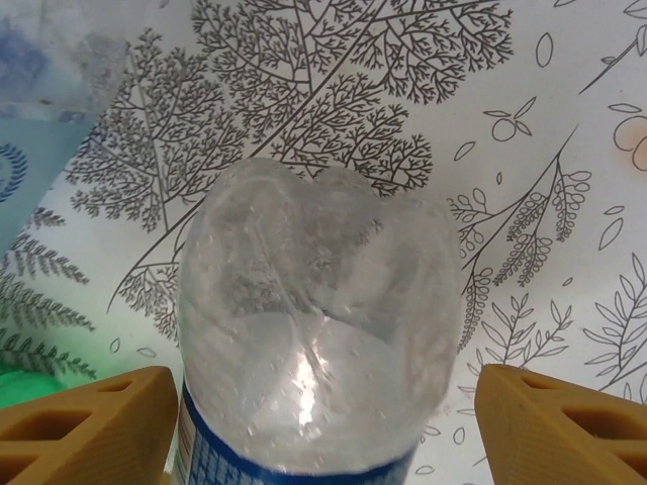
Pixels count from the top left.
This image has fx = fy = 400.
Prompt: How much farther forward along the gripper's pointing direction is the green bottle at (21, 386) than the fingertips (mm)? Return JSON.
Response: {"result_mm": 22}

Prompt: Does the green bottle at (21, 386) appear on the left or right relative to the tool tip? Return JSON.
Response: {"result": "left"}

